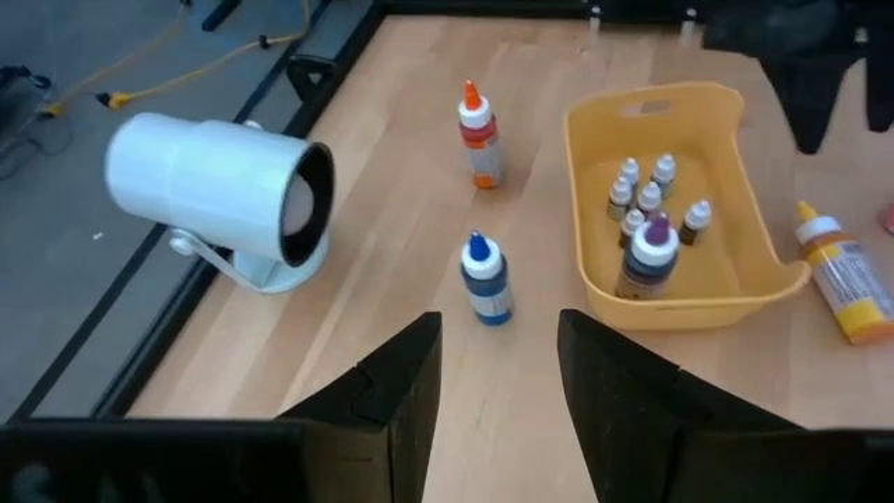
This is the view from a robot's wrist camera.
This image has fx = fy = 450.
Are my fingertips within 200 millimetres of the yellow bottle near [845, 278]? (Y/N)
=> N
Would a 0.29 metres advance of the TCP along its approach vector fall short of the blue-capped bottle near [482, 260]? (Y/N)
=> N
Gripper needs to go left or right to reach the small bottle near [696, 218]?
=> right
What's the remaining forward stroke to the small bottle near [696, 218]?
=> approx. 0.251 metres
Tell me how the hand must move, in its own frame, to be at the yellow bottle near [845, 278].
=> right: 0.275 metres, then down: 0.071 metres, then forward: 0.204 metres
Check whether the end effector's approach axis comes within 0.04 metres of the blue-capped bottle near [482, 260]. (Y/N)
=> N
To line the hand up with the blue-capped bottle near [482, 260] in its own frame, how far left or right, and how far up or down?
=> right: 0.011 metres, then down: 0.055 metres
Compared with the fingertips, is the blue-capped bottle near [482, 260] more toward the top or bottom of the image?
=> top
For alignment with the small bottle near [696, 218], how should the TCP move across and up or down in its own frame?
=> right: 0.184 metres, then down: 0.039 metres
